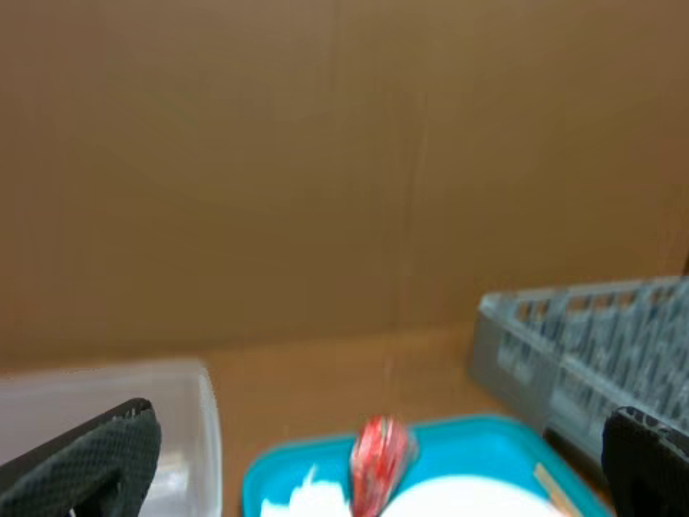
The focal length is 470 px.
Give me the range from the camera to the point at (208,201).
601 mm or so.
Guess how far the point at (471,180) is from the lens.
Roughly 703 mm from the viewpoint.
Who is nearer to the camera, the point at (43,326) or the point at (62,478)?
The point at (62,478) sits closer.
